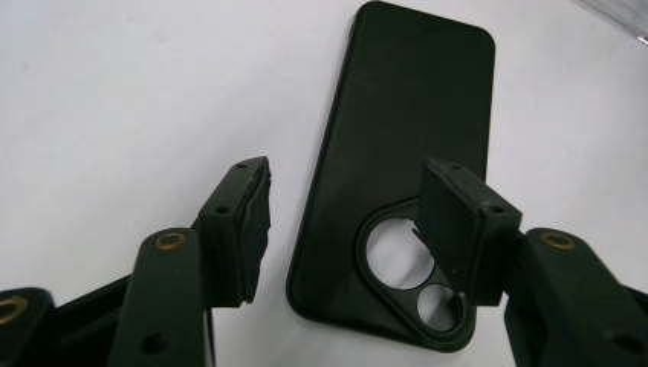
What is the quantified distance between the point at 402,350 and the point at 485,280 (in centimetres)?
7.0

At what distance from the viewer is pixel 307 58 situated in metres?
0.175

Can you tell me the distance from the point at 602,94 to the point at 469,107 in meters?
0.091

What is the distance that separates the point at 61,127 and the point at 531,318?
18.9cm

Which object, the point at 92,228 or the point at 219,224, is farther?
the point at 92,228

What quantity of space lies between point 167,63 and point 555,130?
205mm

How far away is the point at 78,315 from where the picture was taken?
6.0cm

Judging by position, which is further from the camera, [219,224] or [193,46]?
[193,46]

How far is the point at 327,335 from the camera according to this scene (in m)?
0.133

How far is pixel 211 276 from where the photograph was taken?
76 mm

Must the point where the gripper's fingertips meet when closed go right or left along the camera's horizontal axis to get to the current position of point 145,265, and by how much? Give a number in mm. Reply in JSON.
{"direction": "left", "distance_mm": 45}

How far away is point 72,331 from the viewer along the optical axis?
5.9 cm

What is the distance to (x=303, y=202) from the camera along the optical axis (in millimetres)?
150

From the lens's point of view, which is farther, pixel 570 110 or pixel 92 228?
pixel 570 110

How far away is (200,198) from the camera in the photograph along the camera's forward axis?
146 mm

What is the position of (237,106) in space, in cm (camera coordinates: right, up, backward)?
(-4.1, 3.7, -16.2)

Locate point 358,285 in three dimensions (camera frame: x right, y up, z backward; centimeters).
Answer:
(1.4, -4.1, -13.3)

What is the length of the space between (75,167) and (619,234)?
0.840 ft

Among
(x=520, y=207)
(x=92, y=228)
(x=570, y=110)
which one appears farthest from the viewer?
(x=570, y=110)

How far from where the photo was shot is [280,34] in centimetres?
17.8

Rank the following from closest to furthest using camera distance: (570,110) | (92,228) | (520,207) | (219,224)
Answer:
1. (219,224)
2. (92,228)
3. (520,207)
4. (570,110)

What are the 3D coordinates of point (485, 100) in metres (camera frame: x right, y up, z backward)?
(0.082, 0.042, -0.165)

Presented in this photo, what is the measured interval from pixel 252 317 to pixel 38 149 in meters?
0.121

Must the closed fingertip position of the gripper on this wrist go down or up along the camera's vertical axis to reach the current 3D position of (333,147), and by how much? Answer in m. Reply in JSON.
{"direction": "up", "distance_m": 0.023}

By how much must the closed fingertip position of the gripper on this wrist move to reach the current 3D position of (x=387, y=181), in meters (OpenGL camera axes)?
(0.018, 0.007, -0.034)

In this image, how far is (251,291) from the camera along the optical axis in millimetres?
82

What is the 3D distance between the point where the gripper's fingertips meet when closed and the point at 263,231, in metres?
0.034
